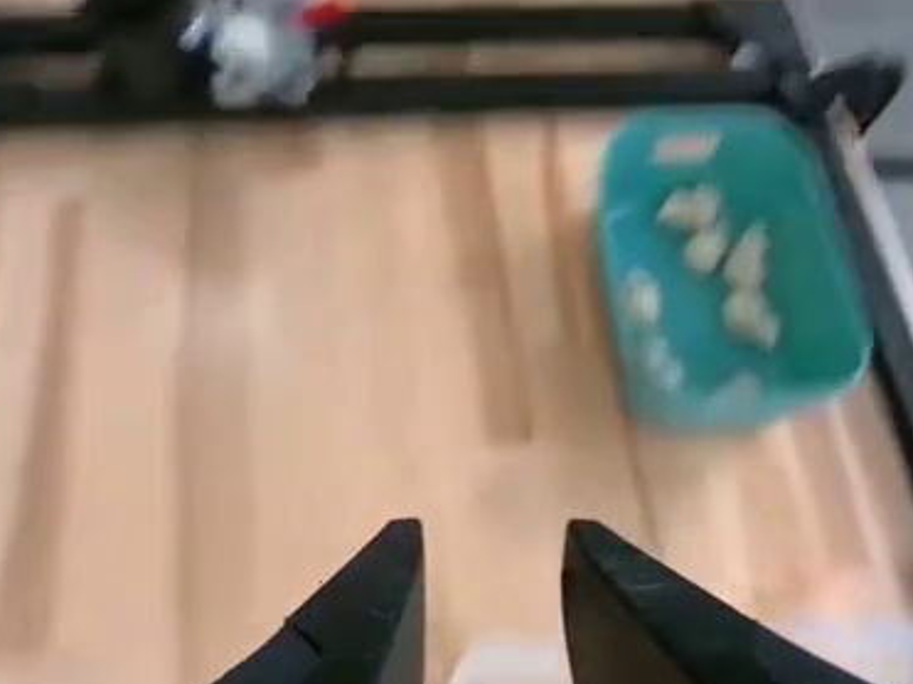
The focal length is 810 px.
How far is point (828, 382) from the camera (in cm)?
35.3
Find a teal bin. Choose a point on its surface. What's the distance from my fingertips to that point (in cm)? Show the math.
Where the fingertips would meet: at (509, 569), depth ≈ 10.9 cm
Teal bin: at (766, 175), depth ≈ 41.0 cm
Ahead = object depth − fingertip depth = 41.0 − 10.9 = 30.1 cm
Right of the fingertips ≈ 16.2 cm
Down from the fingertips ≈ -15.0 cm
Straight-line distance = √(ahead² + right² + down²) = √(30.1² + 16.2² + (-15.0)²) = 37.3 cm
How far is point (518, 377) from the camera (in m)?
0.400
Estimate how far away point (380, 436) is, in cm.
38.3
